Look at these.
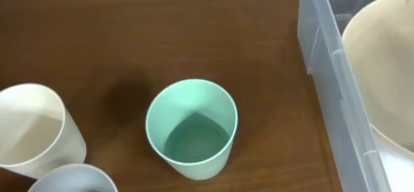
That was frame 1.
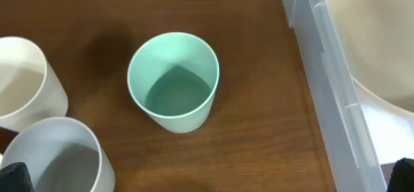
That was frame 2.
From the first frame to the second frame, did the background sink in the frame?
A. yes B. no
B.
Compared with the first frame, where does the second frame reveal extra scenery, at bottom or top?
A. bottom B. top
A.
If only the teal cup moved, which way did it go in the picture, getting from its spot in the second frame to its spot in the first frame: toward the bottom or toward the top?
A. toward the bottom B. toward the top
A.
